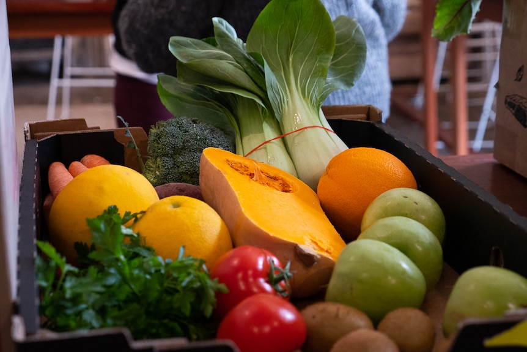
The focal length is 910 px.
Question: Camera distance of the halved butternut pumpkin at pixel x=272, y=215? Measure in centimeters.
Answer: 79.2 centimeters

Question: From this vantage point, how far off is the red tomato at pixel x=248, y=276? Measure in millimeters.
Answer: 703 millimeters

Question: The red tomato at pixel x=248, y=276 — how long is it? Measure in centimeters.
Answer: 6.0 centimeters

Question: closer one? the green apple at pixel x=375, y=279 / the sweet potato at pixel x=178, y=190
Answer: the green apple

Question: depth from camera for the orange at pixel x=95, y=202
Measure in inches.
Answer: 30.9 inches

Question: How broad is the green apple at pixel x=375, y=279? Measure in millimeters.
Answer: 72 millimeters

